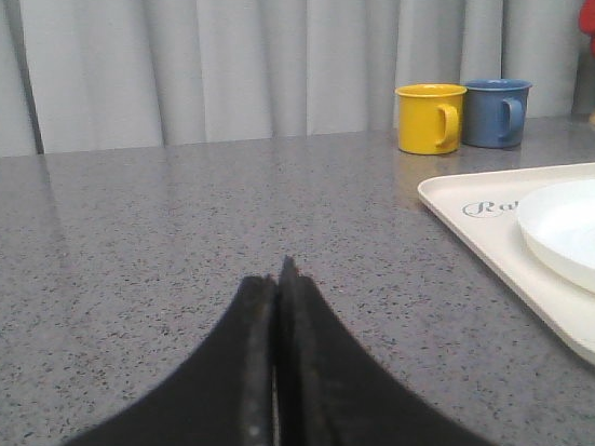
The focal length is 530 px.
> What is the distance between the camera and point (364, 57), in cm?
68.3
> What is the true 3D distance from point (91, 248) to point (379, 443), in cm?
37.3
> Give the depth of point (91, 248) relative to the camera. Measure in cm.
39.7
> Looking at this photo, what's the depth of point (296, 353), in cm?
9.0
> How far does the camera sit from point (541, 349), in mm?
268
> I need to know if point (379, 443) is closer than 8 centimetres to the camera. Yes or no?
Yes
